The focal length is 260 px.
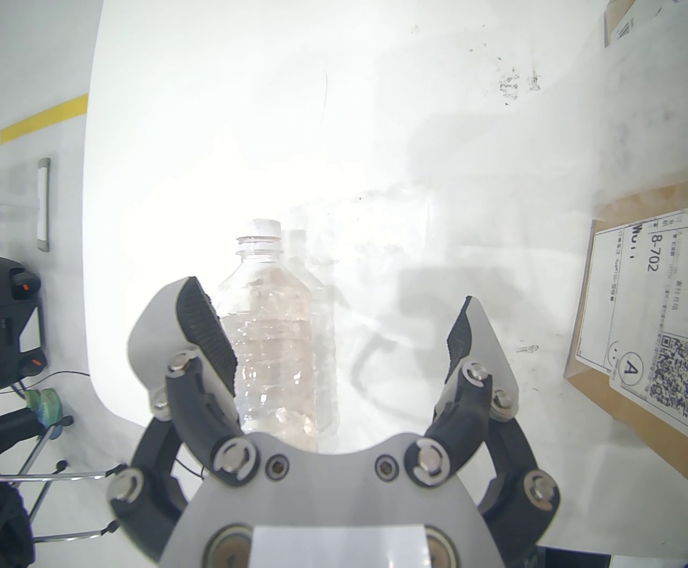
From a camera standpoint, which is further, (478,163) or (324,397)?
(324,397)

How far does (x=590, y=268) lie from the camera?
14.6 centimetres

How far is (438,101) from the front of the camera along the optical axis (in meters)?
0.162

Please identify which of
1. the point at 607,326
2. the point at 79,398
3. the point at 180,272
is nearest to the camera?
the point at 607,326

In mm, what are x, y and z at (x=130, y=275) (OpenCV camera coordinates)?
(-209, -11, 254)

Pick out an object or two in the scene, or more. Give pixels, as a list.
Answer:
- white paper label [640,318]
- white cap [263,229]

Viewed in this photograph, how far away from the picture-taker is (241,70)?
198 millimetres

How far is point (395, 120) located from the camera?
17.1cm

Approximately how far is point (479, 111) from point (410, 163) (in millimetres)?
52

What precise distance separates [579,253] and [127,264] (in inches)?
14.83

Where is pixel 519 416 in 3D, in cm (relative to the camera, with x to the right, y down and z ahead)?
(12.5, 8.8, 16.7)

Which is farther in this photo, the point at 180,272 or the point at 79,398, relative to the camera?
the point at 79,398

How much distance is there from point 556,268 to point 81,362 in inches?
73.73

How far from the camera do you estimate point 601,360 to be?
13.1cm

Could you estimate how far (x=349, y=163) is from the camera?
0.600 ft

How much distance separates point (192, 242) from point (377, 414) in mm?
215

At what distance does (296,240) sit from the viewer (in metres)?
0.200

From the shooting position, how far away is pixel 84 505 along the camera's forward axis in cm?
142.3
